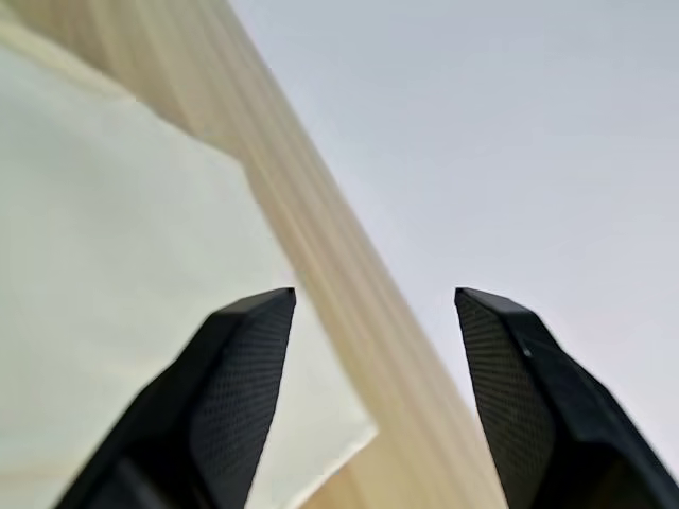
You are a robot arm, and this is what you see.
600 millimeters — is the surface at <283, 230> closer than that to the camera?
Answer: Yep
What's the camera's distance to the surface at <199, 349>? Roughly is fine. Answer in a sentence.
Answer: Measured from the camera, the surface at <199, 349> is 62 millimeters away.
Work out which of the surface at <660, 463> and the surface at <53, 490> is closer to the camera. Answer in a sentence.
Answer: In the depth comparison of the surface at <660, 463> and the surface at <53, 490>, the closer one is the surface at <660, 463>.
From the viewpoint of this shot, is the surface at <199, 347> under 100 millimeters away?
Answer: Yep
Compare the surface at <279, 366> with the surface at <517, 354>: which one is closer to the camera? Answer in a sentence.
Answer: Of the surface at <279, 366> and the surface at <517, 354>, the one in front from the camera's view is the surface at <517, 354>.
